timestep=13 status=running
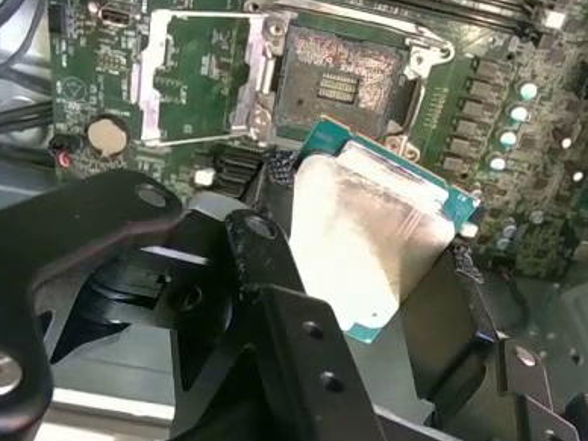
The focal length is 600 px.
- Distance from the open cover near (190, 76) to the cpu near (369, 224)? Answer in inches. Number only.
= 7.7
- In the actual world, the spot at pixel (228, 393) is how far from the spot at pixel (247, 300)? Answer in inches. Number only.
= 0.6
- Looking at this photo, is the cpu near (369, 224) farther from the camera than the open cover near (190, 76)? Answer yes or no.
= No
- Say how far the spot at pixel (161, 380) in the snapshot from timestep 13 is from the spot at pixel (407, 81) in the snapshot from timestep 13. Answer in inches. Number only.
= 7.2
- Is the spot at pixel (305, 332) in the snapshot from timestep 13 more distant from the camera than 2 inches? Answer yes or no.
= Yes
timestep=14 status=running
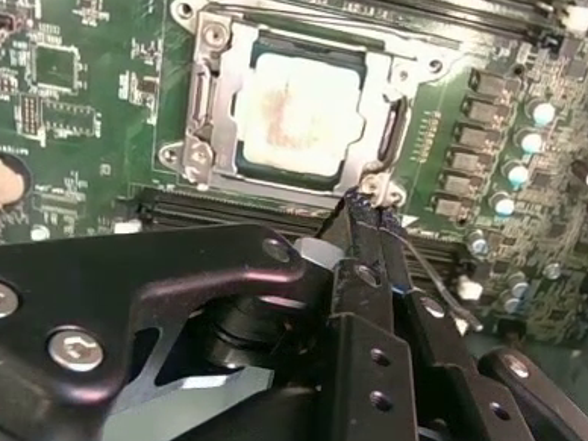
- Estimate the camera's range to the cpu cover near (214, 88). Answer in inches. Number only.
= 9.0
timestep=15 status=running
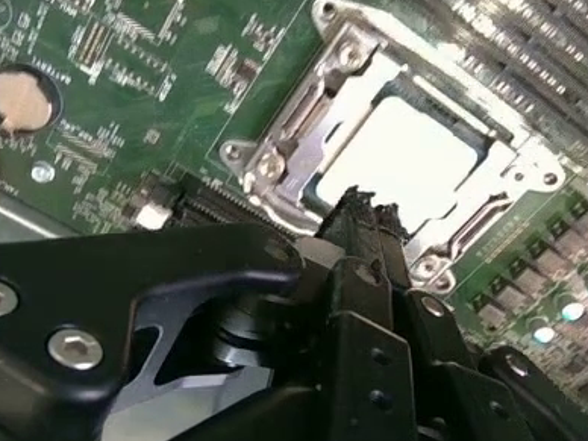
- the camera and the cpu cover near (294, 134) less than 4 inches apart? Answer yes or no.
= No
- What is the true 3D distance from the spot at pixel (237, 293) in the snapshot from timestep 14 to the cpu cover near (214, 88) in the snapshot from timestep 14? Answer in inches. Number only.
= 5.6
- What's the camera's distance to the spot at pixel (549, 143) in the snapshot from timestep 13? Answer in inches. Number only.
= 12.5
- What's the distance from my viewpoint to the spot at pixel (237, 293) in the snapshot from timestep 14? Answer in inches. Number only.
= 4.0
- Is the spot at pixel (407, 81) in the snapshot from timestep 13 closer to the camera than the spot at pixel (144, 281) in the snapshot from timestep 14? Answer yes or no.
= No
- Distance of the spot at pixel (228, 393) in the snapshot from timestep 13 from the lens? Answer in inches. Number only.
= 3.6
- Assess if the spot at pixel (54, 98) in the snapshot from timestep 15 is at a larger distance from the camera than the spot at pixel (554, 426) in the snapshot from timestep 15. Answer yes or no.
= Yes
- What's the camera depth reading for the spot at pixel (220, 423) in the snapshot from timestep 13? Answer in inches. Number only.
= 2.9
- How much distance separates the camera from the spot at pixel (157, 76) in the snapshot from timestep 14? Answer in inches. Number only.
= 9.2
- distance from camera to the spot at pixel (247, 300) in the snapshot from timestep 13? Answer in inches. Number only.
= 3.6
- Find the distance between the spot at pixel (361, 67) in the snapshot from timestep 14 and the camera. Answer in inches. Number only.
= 8.8
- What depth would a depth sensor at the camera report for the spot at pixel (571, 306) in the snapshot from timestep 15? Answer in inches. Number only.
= 8.7
